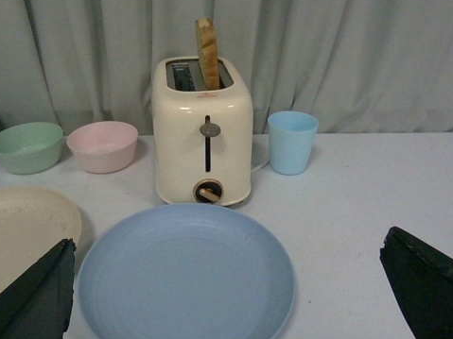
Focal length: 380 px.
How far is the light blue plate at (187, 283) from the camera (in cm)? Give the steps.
Real size ≈ 21.7 cm
Edge pixels: (79, 289), (293, 289)
Apparent size = 293 − 79 = 214 px
Depth = focal length × real size / apparent size = 380 × 21.7 / 214 = 38.5 cm
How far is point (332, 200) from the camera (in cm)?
54.2
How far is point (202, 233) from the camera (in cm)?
47.4
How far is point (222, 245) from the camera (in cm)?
45.5
